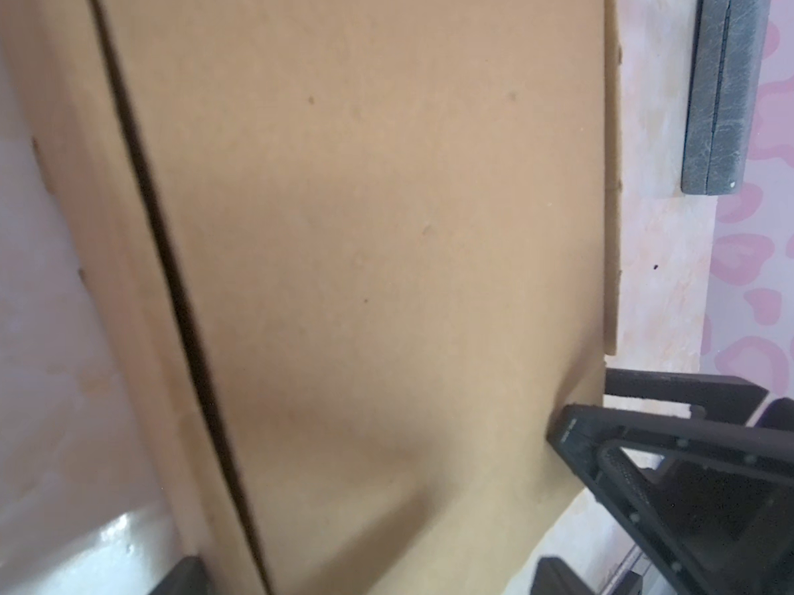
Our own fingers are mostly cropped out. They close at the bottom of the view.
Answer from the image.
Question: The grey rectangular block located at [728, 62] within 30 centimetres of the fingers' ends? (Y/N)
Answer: N

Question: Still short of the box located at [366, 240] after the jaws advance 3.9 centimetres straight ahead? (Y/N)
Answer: N

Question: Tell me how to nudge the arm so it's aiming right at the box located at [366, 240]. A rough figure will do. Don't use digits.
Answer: zero centimetres right, six centimetres up

